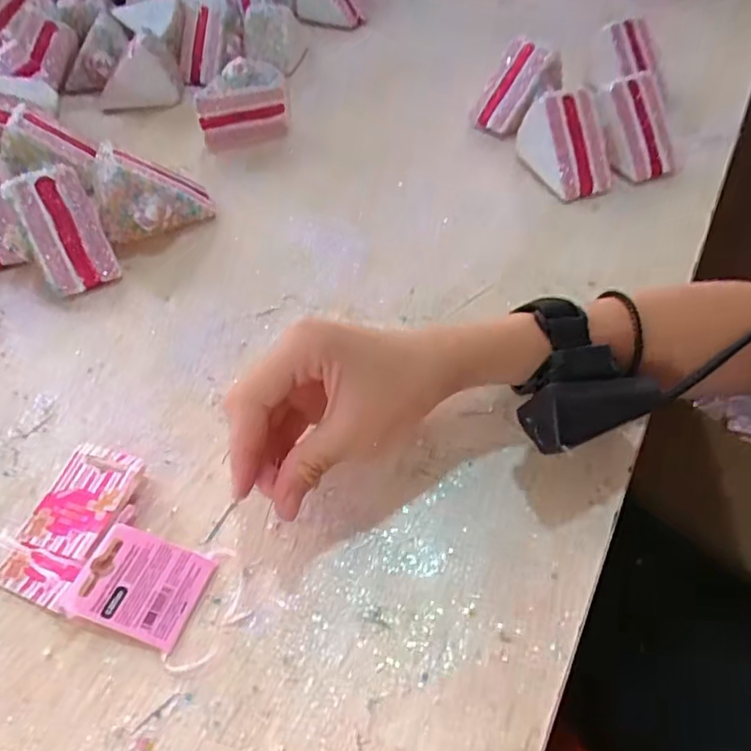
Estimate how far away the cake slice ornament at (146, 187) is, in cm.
45.9
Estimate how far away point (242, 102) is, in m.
0.535
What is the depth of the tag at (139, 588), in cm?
27.9
